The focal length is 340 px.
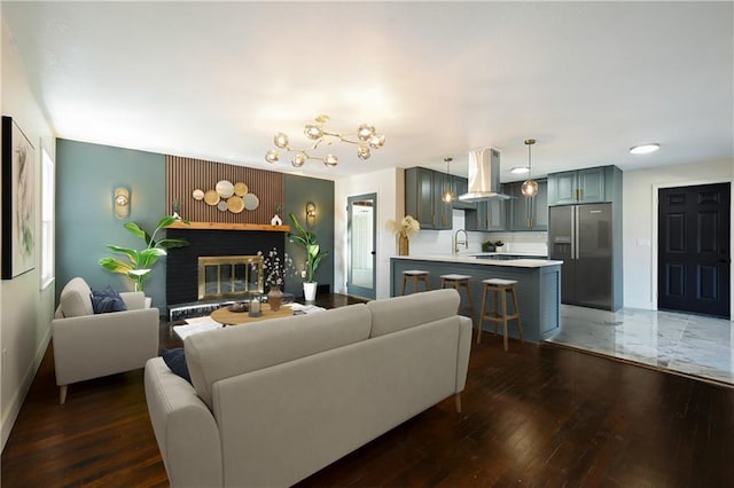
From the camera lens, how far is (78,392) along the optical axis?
2.65m

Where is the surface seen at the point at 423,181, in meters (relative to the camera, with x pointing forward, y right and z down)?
(6.06, 1.00, -1.10)

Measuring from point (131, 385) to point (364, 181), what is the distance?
4875mm

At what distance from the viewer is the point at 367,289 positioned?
6.54 meters

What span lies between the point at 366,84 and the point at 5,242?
8.56ft

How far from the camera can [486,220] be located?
757cm

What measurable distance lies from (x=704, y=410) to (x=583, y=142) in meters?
3.09

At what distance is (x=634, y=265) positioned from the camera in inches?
232

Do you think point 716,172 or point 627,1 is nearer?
point 627,1

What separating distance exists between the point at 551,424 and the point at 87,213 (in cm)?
569

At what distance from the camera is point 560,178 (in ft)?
20.0

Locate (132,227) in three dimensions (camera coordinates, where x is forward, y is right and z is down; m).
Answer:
(4.71, -3.22, -0.23)

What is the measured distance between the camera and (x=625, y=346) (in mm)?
3797

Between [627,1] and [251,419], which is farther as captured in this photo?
[627,1]

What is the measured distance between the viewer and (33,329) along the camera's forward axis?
9.76 feet

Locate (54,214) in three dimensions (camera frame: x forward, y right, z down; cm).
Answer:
(430, -392, -37)

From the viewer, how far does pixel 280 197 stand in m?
6.48

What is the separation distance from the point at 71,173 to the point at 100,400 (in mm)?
3435

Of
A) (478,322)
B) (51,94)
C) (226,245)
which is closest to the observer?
(51,94)

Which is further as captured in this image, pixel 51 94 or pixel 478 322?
pixel 478 322

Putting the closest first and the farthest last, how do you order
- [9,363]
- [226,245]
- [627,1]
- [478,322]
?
[627,1] < [9,363] < [478,322] < [226,245]

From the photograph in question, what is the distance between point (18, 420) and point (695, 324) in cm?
726

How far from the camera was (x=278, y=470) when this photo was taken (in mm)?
1498
